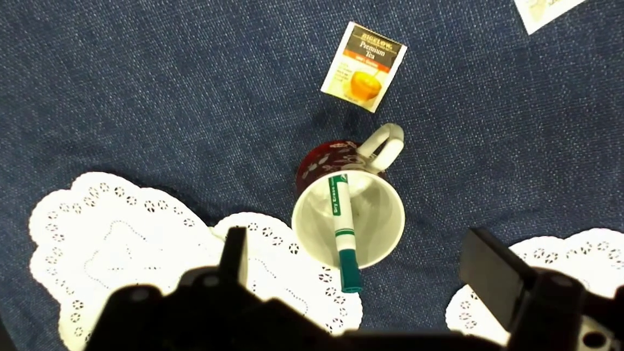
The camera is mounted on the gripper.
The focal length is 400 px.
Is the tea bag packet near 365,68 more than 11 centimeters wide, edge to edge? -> no
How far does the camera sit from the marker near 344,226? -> 35.8 centimeters
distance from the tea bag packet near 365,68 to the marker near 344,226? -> 14.5 centimeters
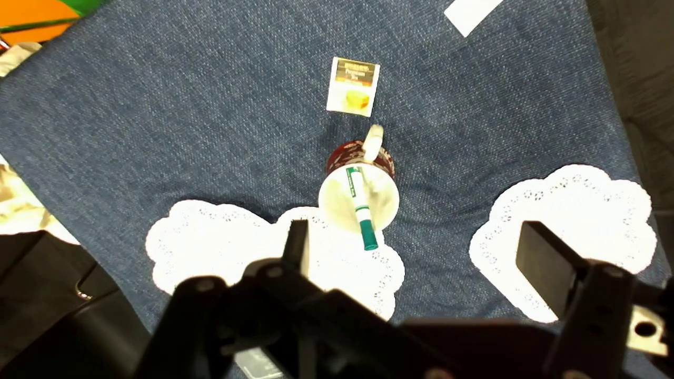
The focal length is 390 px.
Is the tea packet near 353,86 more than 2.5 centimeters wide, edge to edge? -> yes
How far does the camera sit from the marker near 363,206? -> 46.8 centimeters
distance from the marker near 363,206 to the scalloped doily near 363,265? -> 15.1 centimeters
